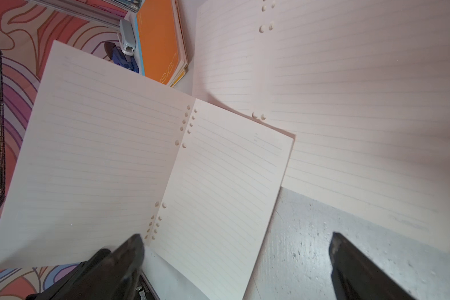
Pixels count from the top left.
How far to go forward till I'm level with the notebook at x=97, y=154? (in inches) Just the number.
4.7
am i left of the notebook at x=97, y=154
no
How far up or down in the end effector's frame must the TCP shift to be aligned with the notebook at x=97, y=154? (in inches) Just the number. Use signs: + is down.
1.0
